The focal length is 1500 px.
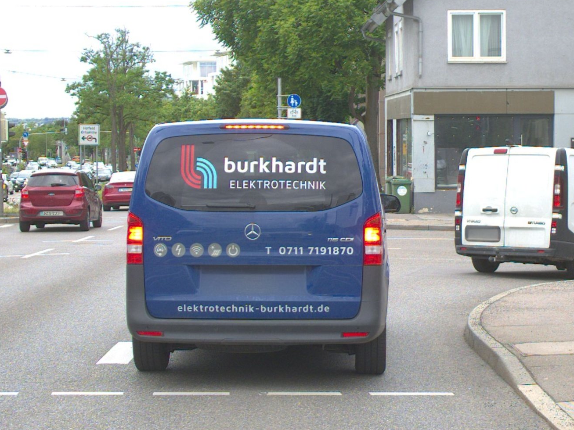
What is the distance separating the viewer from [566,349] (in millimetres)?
11990

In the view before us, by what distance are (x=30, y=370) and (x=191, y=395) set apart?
68.7 inches

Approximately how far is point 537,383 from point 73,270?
12588 millimetres

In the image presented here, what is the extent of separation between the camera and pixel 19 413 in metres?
9.43

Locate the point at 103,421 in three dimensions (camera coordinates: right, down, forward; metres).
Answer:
(-1.12, 1.25, 9.23)

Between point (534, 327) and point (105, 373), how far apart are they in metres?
4.22

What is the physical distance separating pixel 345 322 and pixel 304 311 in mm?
280

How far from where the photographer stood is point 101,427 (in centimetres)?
900

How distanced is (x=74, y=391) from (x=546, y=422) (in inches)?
129

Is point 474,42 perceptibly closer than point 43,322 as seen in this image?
No

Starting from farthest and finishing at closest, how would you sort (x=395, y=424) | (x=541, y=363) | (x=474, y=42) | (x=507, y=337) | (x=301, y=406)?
(x=474, y=42) > (x=507, y=337) > (x=541, y=363) > (x=301, y=406) > (x=395, y=424)

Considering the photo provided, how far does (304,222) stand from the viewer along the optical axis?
390 inches

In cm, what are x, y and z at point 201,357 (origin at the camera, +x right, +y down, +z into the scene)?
(-61, 100, 1068)

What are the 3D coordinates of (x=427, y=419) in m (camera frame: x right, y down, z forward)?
(0.88, 1.27, 9.37)

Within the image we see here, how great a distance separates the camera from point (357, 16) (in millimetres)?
57472

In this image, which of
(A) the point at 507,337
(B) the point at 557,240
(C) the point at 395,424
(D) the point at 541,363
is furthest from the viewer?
(B) the point at 557,240

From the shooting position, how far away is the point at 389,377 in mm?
10611

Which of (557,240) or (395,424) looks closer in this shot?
(395,424)

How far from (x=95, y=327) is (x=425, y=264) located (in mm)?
11090

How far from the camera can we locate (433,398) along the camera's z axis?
1035 cm

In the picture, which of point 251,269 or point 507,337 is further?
point 507,337

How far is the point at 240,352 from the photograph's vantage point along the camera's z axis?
994cm

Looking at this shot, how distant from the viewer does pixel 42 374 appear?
11402mm
